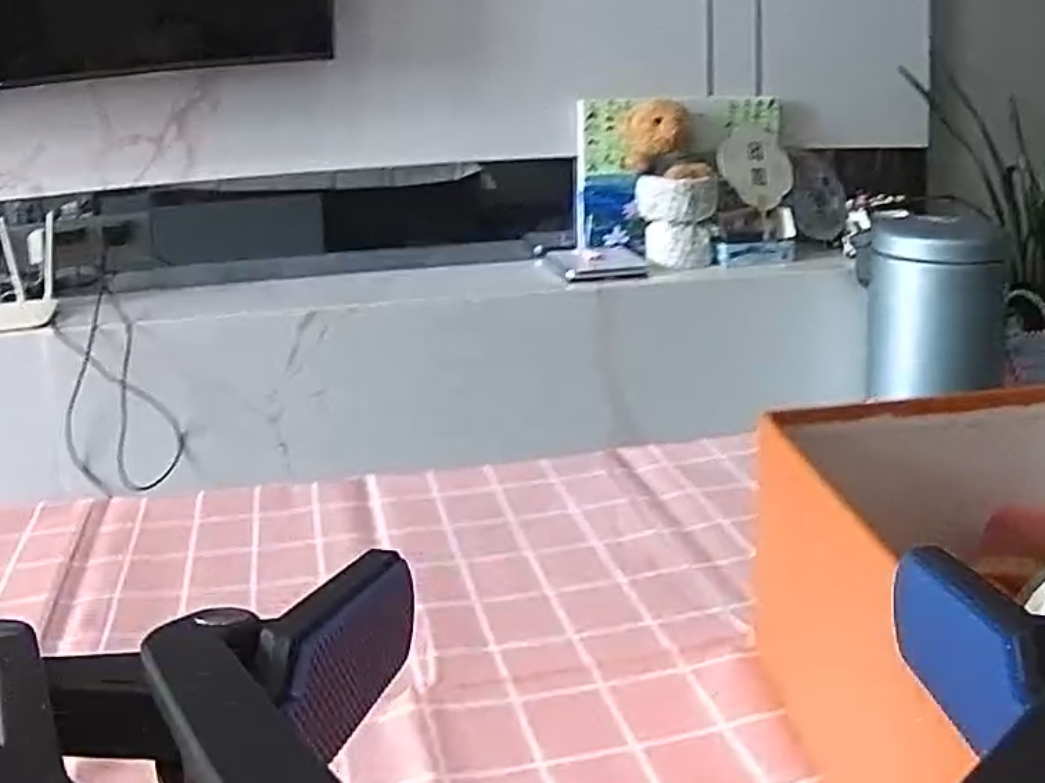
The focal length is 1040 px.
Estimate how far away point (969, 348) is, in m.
1.668
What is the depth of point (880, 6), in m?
2.005
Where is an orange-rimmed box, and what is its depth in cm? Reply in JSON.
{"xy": [873, 762], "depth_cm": 31.1}
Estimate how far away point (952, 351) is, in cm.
166.5
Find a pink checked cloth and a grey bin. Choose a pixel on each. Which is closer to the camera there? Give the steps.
Pink checked cloth: at (581, 693), depth ≈ 42.8 cm
Grey bin: at (936, 275), depth ≈ 164.1 cm
Comparison: 42.8 < 164.1
Closer: pink checked cloth
